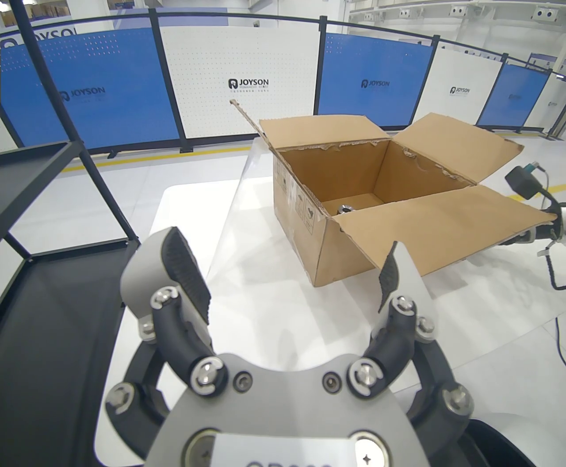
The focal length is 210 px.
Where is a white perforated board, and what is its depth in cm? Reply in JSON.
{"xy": [203, 57], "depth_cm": 184.4}
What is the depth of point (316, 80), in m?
2.232
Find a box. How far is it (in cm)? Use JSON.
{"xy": [411, 187], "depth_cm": 48.9}
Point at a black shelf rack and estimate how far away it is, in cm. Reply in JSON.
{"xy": [62, 307], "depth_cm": 54.2}
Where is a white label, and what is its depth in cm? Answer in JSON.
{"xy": [232, 449], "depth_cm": 4.8}
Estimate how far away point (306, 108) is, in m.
2.390
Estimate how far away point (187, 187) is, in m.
0.611
